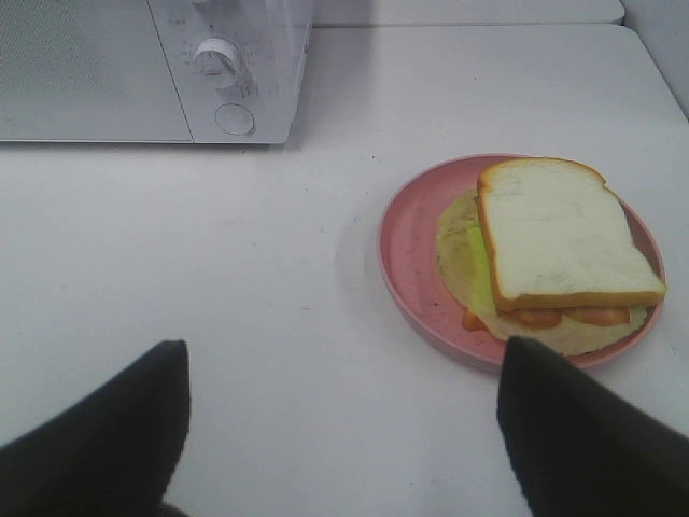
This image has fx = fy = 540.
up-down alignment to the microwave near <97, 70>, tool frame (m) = up: 0.040
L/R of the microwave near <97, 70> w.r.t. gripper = left
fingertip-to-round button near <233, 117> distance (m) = 0.419
